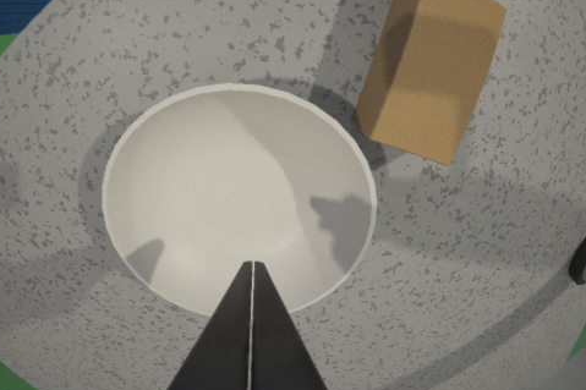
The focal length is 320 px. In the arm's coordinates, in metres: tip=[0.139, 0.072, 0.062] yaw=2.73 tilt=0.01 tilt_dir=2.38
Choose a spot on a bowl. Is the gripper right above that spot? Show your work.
Bowl: pixel (239, 196)
Where the gripper would land: (255, 187)
Error right in the image ≈ -0.009 m
Error up in the image ≈ -0.006 m
Image right, in the arm's axes = (cos(yaw), sin(yaw)) = (cos(2.73), sin(2.73)) = (-0.916, 0.400)
Image up, in the arm's axes = (-sin(yaw), cos(yaw)) = (-0.400, -0.916)
Move = error right × image right + error up × image up = -0.009 × (-0.916, 0.400) + (-0.006) × (-0.400, -0.916) = (0.011, 0.002) m
New position = tip + move = (0.139, 0.072) + (0.011, 0.002) = (0.150, 0.074) m
Distance to move = √(0.011² + 0.002²) = 0.011 m
Lined up (within 0.02 m)? 0.011 < 0.02, so yes
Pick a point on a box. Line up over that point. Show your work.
Box: pixel (430, 64)
Where the gripper would land: (255, 187)
Error right in the image ≈ 0.081 m
Error up in the image ≈ 0.087 m
Image right, in the arm's axes = (cos(yaw), sin(yaw)) = (cos(2.73), sin(2.73)) = (-0.916, 0.400)
Image up, in the arm's axes = (-sin(yaw), cos(yaw)) = (-0.400, -0.916)
Move = error right × image right + error up × image up = 0.081 × (-0.916, 0.400) + 0.087 × (-0.400, -0.916) = (-0.109, -0.047) m
New position = tip + move = (0.139, 0.072) + (-0.109, -0.047) = (0.030, 0.025) m
Distance to move = √((-0.109)² + (-0.047)²) = 0.119 m
Lined up to begin with (within 0.02 m)? 0.119 ≥ 0.02, so no
